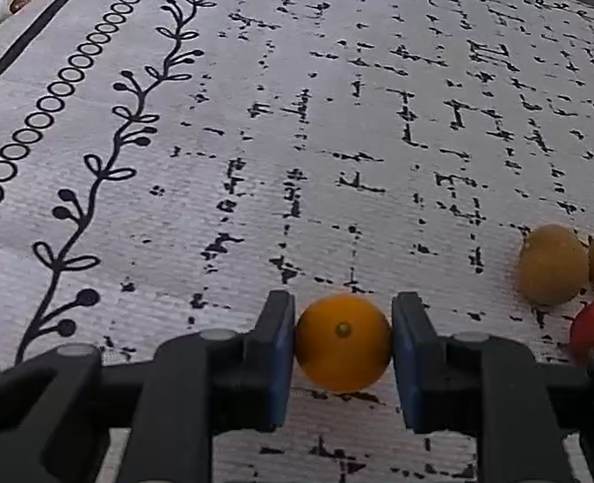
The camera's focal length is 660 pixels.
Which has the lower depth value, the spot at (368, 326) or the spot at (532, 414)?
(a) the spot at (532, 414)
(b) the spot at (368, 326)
a
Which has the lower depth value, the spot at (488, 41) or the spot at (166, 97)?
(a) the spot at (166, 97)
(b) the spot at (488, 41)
a
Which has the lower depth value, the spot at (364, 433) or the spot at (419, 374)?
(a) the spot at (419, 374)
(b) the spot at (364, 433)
a
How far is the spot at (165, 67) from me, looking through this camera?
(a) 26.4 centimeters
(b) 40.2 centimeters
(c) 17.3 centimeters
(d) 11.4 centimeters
a
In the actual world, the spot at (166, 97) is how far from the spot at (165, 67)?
2.4 centimeters
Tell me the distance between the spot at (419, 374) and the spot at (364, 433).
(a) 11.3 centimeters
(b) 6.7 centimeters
b
